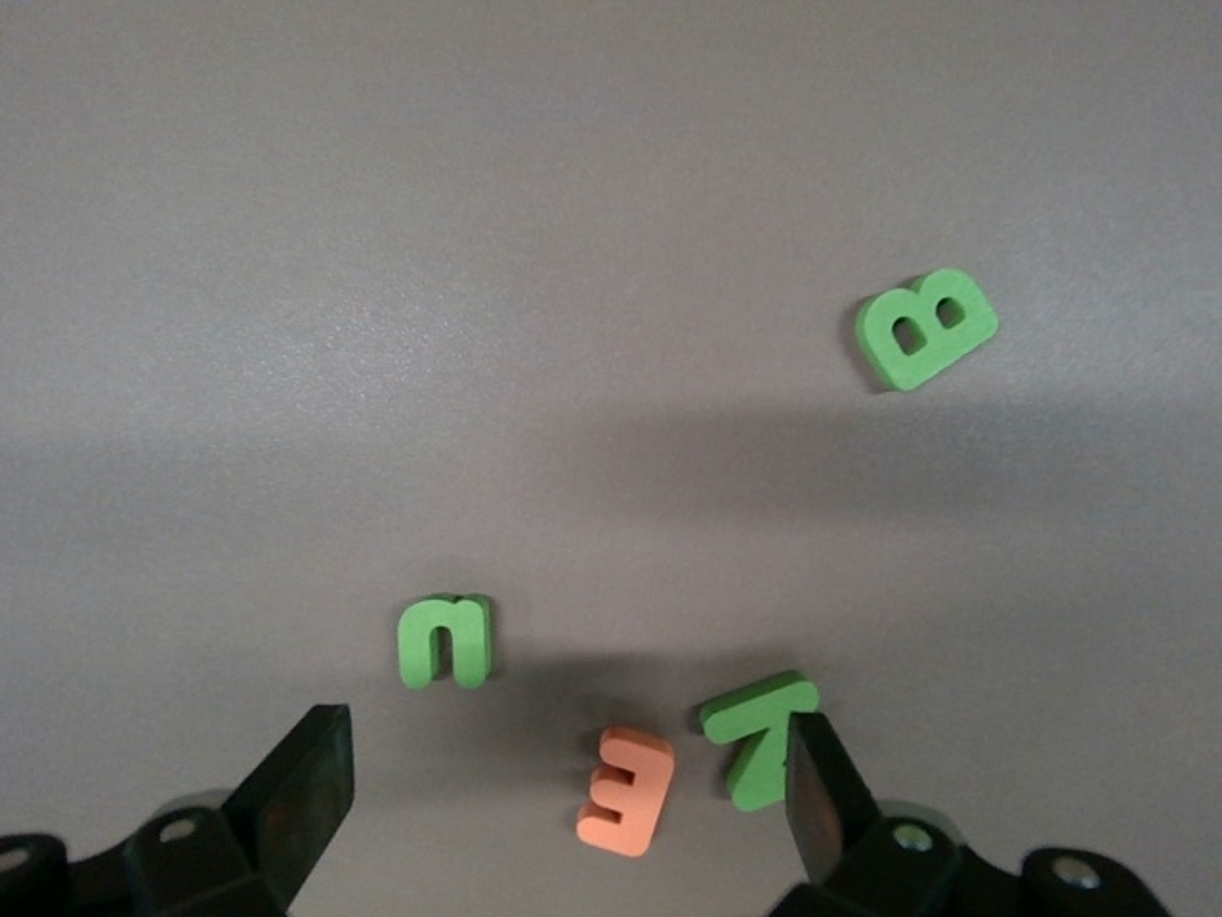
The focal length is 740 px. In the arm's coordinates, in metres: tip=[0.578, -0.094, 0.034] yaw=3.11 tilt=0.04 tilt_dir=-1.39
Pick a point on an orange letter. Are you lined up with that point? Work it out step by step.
Orange letter: pixel (631, 784)
Going straight down, the gripper lands at: (581, 683)
Error right in the image: about 0.013 m
Error up in the image: about -0.026 m
Image right, in the arm's axes = (cos(yaw), sin(yaw)) = (cos(3.11), sin(3.11)) = (-1.000, 0.032)
Image up, in the arm's axes = (-sin(yaw), cos(yaw)) = (-0.032, -1.000)
Move = error right * image right + error up * image up = 0.013 * (-1.000, 0.032) + (-0.026) * (-0.032, -1.000) = (-0.012, 0.026) m
Goal = tip + move = (0.578, -0.094) + (-0.012, 0.026) = (0.566, -0.068) m
Length of the move = sqrt((-0.012)^2 + 0.026^2) = 0.029 m
Lined up (within 0.02 m)? 0.029 >= 0.02, so no
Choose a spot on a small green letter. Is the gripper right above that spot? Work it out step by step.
Small green letter: pixel (923, 329)
Going straight down, the gripper lands at: (581, 683)
Error right in the image: about 0.090 m
Error up in the image: about 0.095 m
Image right, in the arm's axes = (cos(yaw), sin(yaw)) = (cos(3.11), sin(3.11)) = (-1.000, 0.032)
Image up, in the arm's axes = (-sin(yaw), cos(yaw)) = (-0.032, -1.000)
Move = error right * image right + error up * image up = 0.090 * (-1.000, 0.032) + 0.095 * (-0.032, -1.000) = (-0.093, -0.092) m
Goal = tip + move = (0.578, -0.094) + (-0.093, -0.092) = (0.485, -0.186) m
Length of the move = sqrt((-0.093)^2 + (-0.092)^2) = 0.131 m
Lined up (within 0.02 m)? 0.131 >= 0.02, so no
